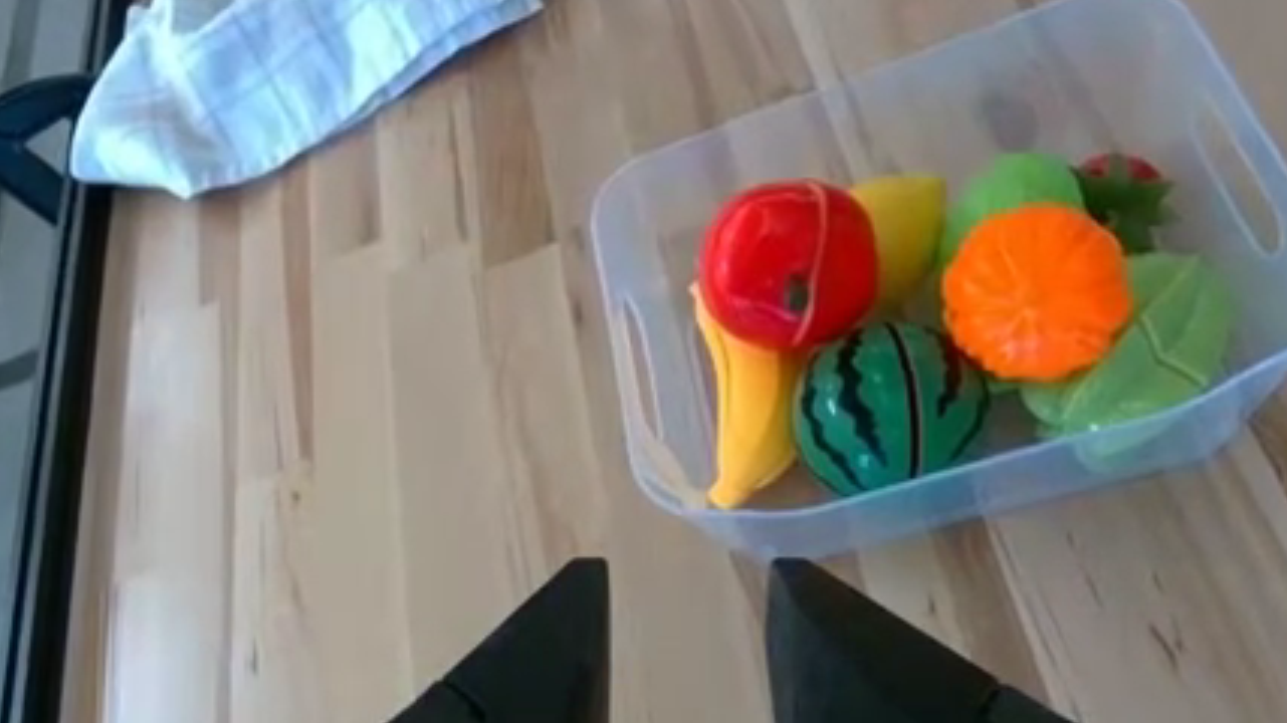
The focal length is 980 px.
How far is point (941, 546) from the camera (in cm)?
33.5
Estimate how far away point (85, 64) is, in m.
0.643
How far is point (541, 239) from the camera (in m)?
0.458
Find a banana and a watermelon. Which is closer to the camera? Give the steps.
Banana: at (748, 417), depth ≈ 33.9 cm
Watermelon: at (878, 408), depth ≈ 30.6 cm
Comparison: 30.6 < 33.9
Answer: watermelon
